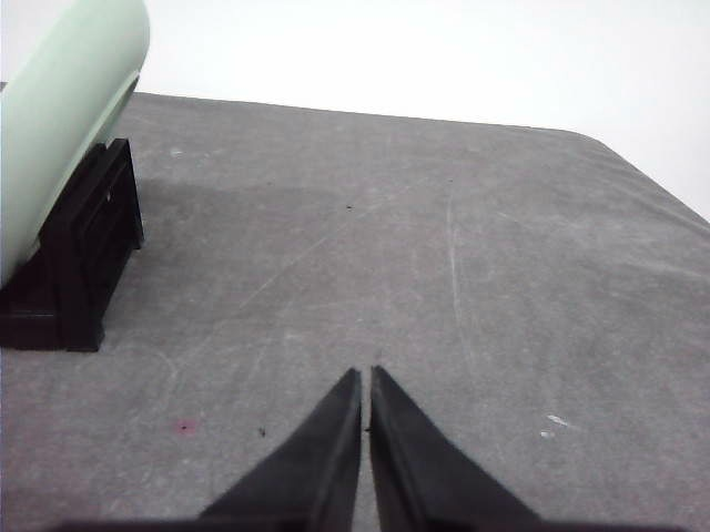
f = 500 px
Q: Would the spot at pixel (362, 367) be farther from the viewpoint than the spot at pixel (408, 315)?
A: no
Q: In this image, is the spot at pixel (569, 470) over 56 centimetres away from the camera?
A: no
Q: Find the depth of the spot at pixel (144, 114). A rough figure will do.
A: 59 centimetres
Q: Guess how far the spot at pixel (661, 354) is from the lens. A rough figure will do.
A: 33 centimetres
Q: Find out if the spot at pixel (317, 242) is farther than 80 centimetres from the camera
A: no
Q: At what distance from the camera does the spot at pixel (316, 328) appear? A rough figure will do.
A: 31 centimetres
